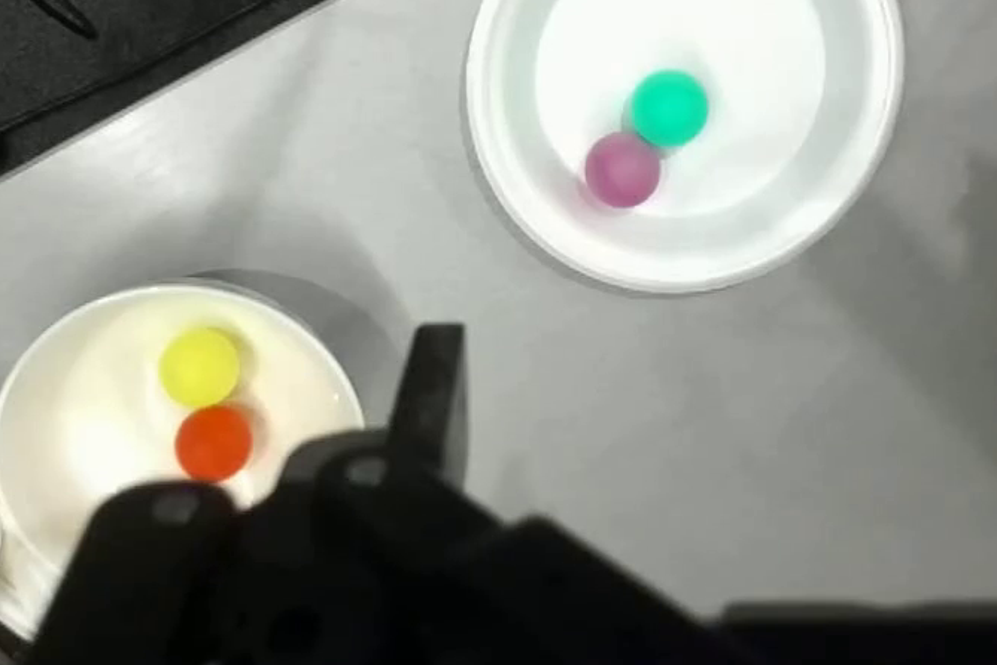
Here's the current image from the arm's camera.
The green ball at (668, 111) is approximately 38 millimeters in width.
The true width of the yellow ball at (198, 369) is 40 millimeters.
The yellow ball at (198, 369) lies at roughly 550 millimeters from the camera.
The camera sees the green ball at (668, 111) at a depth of 540 millimeters.
